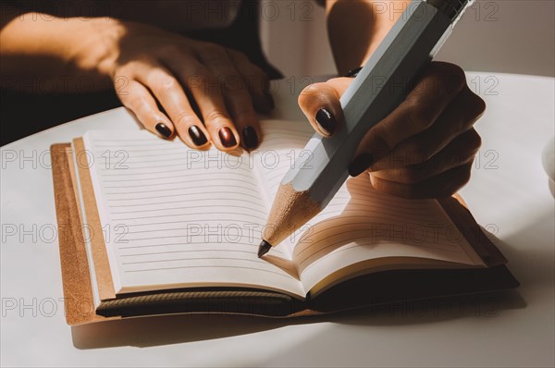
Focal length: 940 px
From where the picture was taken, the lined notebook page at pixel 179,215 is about 53.3 centimetres away.
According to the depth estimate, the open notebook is 53.2 centimetres from the camera.
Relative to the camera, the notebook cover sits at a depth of 49.0 centimetres.
